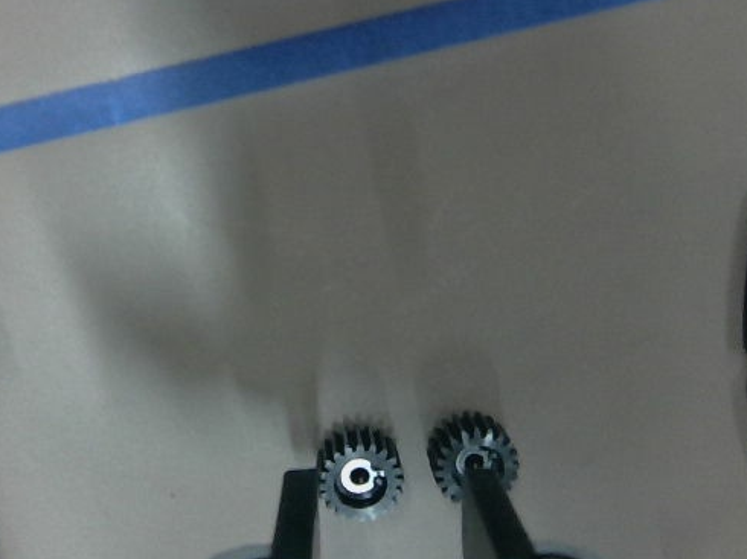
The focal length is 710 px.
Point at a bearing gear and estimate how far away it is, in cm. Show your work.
Location: (468, 439)
Opposite edges: (430, 464), (511, 444)
Size in pixels = √((511 - 430)² + (464 - 444)²) = 83 px
Actual size ≈ 2.1 cm
Distance from the camera = focal length × actual size / size in pixels = 710 × 2.1 / 83 = 18.0 cm
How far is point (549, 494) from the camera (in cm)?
18.8
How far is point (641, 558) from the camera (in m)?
0.20
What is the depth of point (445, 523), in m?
0.19
